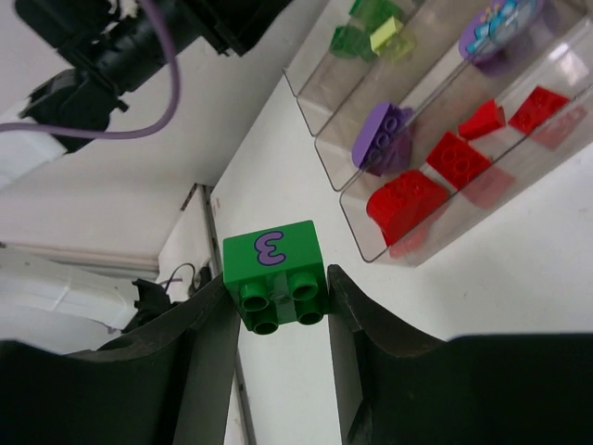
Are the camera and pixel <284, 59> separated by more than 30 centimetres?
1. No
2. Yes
2

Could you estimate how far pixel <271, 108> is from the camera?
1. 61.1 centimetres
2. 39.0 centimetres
1

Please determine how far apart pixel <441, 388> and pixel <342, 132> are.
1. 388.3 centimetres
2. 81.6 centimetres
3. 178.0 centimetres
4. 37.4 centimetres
4

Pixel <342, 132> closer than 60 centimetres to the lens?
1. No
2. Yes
2

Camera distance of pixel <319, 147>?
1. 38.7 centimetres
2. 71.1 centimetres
1

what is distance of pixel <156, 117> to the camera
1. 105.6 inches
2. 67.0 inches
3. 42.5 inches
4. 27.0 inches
4

